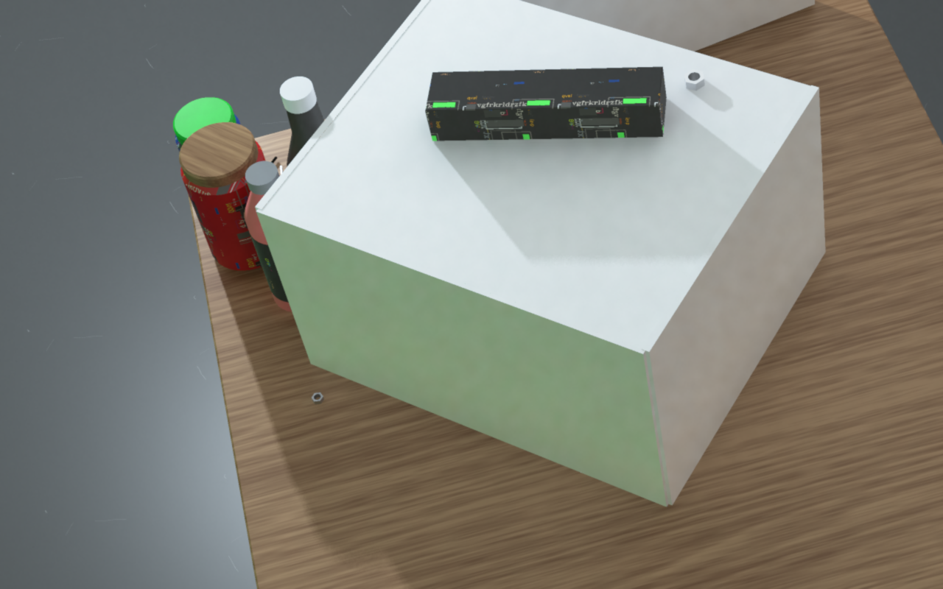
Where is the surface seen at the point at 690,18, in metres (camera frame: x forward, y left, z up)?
(2.091, -0.221, 0.279)

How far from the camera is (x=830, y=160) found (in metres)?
2.008

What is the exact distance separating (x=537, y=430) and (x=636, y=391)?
0.537ft

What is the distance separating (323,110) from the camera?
3128mm

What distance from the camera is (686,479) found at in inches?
70.88

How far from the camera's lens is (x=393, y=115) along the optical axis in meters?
1.830

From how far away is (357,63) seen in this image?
3.180 metres

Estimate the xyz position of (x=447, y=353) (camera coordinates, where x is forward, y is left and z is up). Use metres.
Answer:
(1.790, 0.021, -0.051)

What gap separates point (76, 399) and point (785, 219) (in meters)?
1.339

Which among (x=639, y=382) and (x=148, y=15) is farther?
(x=148, y=15)

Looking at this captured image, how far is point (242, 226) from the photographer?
198.1cm

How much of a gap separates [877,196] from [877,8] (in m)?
1.178

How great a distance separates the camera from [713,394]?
1788 millimetres

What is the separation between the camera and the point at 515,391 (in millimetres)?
1777

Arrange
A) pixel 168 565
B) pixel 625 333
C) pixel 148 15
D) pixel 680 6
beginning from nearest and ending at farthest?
pixel 625 333 < pixel 680 6 < pixel 168 565 < pixel 148 15

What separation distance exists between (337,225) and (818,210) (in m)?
0.445

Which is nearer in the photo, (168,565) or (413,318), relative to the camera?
(413,318)
